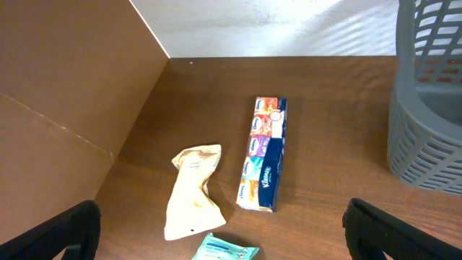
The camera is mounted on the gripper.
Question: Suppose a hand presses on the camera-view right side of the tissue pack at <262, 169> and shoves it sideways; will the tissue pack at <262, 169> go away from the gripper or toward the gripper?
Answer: Toward the gripper

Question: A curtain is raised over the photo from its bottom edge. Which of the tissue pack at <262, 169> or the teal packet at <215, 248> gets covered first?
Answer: The teal packet

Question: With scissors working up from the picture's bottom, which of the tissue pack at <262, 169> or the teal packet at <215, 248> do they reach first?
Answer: The teal packet

